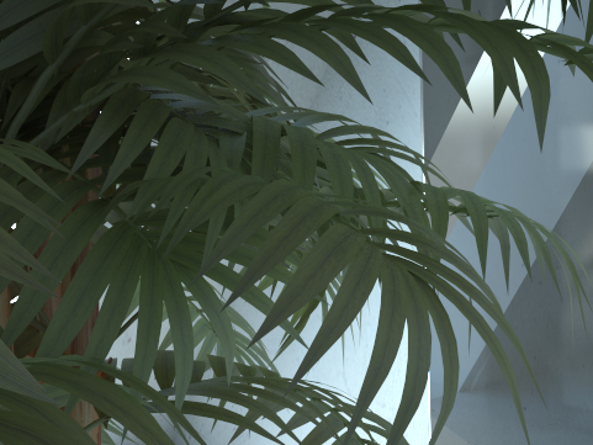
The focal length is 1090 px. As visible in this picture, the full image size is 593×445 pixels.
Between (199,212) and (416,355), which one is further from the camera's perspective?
(199,212)

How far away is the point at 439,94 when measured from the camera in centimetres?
202

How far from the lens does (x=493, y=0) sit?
190 cm

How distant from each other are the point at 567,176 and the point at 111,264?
139 cm

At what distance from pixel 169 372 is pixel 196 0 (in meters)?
0.29

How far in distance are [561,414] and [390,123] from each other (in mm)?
661

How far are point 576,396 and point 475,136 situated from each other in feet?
1.63

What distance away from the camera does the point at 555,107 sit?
1.80 meters

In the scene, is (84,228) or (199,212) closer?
(199,212)

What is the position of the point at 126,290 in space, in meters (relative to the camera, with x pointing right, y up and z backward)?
(-0.08, -0.03, -0.51)

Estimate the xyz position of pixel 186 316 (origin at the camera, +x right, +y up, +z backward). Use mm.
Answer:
(-50, -43, -515)

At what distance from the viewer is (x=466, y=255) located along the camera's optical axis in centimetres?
199

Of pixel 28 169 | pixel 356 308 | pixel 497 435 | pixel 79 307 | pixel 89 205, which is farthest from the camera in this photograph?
pixel 497 435

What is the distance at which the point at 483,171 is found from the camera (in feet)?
6.37

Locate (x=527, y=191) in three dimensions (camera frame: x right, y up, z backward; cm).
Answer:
(40, 5, -186)

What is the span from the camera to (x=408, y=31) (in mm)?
491

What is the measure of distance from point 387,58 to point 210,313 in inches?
65.3

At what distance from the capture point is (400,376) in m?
2.16

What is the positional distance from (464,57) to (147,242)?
151 cm

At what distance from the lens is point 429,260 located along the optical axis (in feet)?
1.35

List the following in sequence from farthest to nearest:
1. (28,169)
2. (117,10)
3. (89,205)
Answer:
(117,10)
(89,205)
(28,169)

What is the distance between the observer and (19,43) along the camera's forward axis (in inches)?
22.5

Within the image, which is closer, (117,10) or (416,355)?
(416,355)
